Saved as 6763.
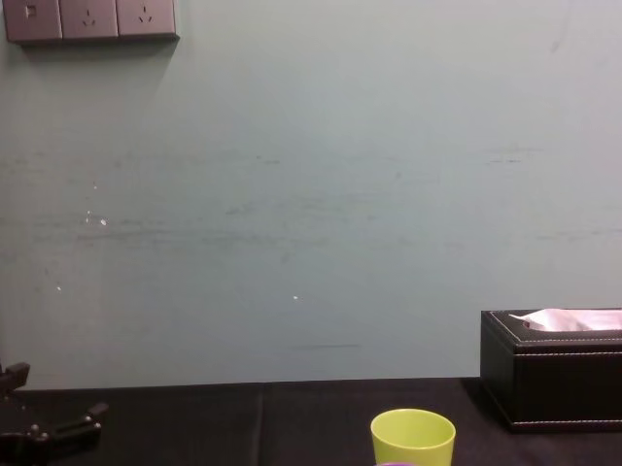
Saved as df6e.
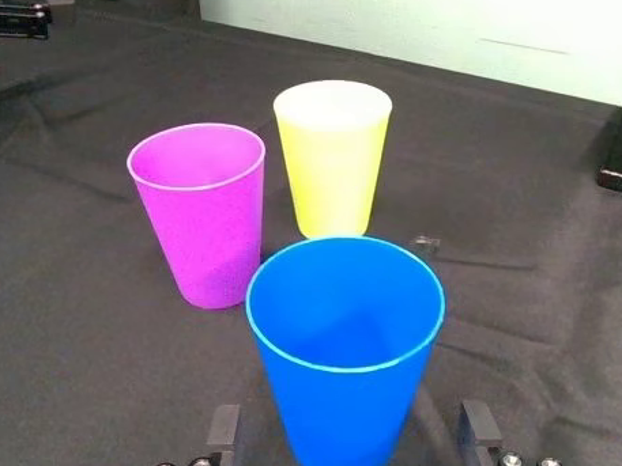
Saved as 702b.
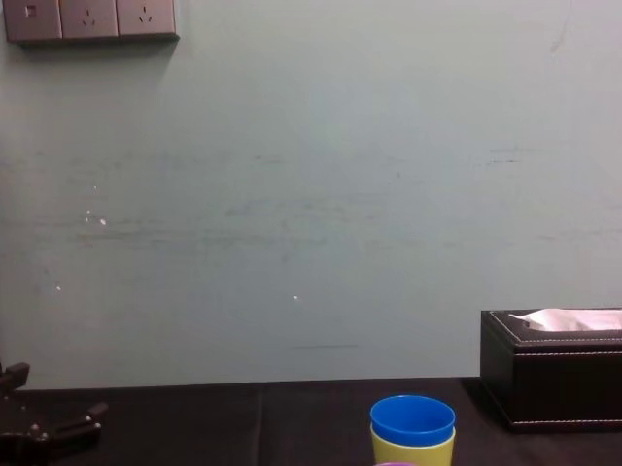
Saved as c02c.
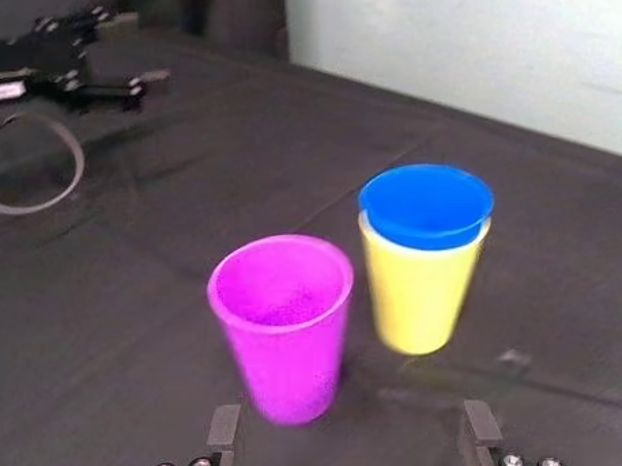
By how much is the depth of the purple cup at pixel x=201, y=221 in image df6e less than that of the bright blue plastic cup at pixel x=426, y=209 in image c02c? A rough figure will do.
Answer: 66 mm
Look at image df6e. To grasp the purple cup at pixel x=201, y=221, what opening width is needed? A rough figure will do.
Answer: 54 mm
